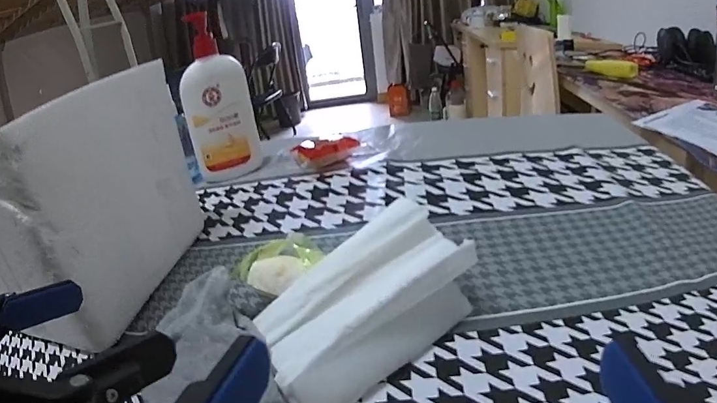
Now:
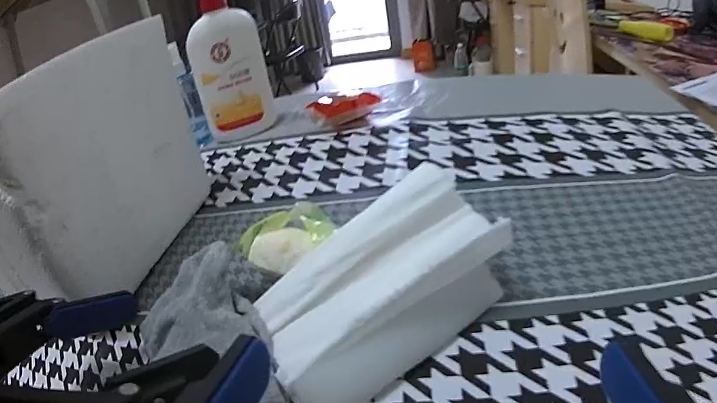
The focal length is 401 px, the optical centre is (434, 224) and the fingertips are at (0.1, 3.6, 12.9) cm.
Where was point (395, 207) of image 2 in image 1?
[376, 234]
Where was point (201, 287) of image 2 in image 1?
[206, 305]
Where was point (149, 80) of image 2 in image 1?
[151, 119]
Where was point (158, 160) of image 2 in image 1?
[160, 193]
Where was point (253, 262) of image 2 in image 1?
[251, 285]
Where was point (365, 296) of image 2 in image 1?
[352, 309]
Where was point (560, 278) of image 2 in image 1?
[523, 294]
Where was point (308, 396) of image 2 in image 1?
[304, 397]
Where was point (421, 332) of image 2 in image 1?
[401, 341]
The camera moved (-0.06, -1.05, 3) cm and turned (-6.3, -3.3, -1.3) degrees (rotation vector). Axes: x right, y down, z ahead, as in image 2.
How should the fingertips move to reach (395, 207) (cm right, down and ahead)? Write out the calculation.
In image 1: (376, 234)
Lens distortion: small
With the camera's turn undone = (376, 234) rotated by (6.3, 3.3, 1.3) degrees = (400, 189)
Disparity in y = 189 - 207 = -18 px
Pixels from centre = 189 - 224 = -35 px
Depth = (focal length × move down - pixels from centre × move ahead) / disparity = (401 × (-1.05) - (-35) × 3) / (-18) = (-421.05 - (-105)) / (-18) = -316.05 / (-18) = 17.6 cm
Right of the camera = (x - centre x) × depth / focal length = (395 - 434) × 17.6 / 401 = -1.7 cm
Down from the camera = (y - centre y) × depth / focal length = (207 - 224) × 17.6 / 401 = -0.7 cm
From the fingertips = (right, down, depth) - fingertips = (-1.7, -0.7, 17.6) - (0.1, 3.6, 12.9) = (-1.8, -4.3, 4.7) cm
Between the fingers? no
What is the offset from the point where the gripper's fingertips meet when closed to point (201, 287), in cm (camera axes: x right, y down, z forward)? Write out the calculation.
In image 1: (206, 305)
Lens distortion: too large to triangulate
Depth ≈ 16.6 cm
Right of the camera ≈ -11.1 cm
Down from the camera ≈ 3.0 cm
From the fingertips = (right, down, depth) - fingertips = (-11.1, 3.0, 16.6) - (0.1, 3.6, 12.9) = (-11.2, -0.6, 3.7) cm
Between the fingers? no
